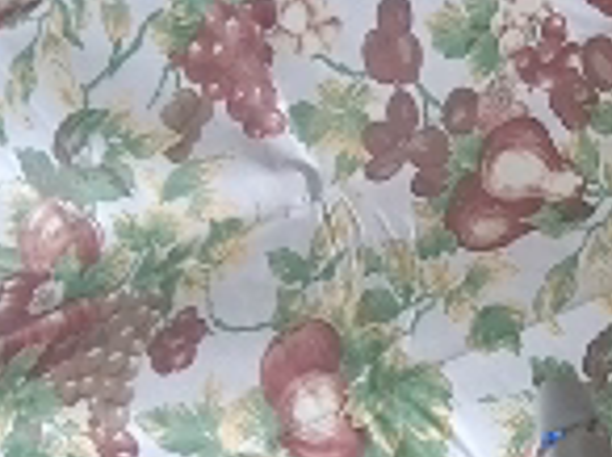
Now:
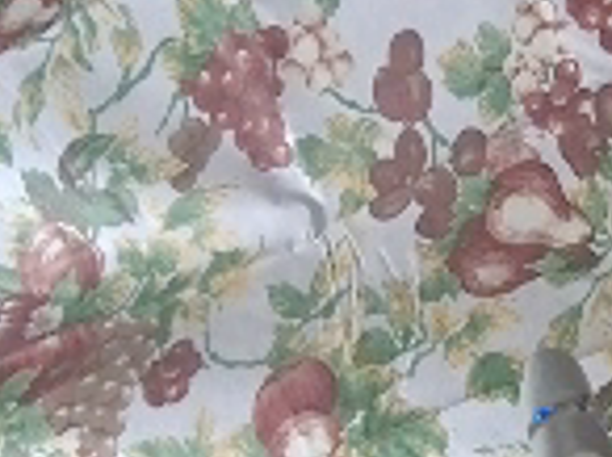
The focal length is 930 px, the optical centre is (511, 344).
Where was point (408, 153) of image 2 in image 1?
[400, 114]
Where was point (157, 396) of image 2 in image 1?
[164, 364]
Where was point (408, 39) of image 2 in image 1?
[396, 2]
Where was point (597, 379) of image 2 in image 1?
[595, 328]
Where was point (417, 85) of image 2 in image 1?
[406, 47]
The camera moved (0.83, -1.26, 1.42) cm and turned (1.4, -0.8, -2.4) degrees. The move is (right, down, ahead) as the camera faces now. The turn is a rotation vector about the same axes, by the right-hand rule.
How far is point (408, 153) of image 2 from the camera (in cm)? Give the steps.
In image 1: (400, 114)
Lens distortion: small, but non-square pixels can throw off triangulation
Depth ≈ 61.9 cm
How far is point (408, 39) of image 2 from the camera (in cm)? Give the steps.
In image 1: (396, 2)
Lens distortion: small, but non-square pixels can throw off triangulation
Depth ≈ 61.5 cm
